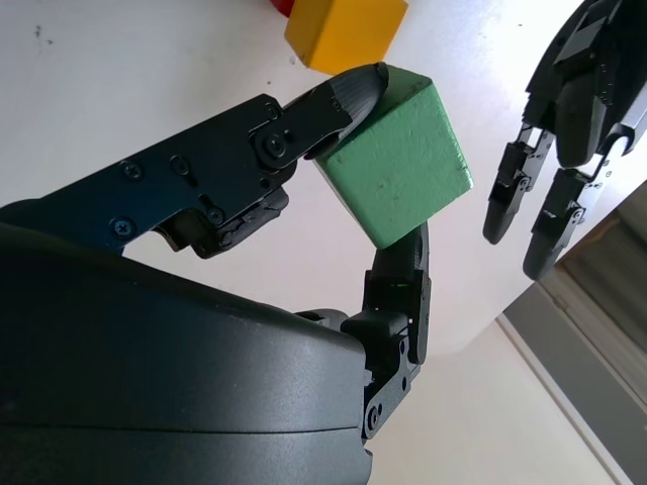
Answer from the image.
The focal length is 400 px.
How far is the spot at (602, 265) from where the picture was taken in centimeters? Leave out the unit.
203.8

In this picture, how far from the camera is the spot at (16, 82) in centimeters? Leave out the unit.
26.3

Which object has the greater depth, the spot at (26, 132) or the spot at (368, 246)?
spot at (368, 246)

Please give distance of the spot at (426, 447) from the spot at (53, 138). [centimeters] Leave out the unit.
97.2

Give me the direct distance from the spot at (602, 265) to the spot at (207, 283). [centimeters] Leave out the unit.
219.9

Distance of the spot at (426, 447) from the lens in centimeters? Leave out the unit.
95.2

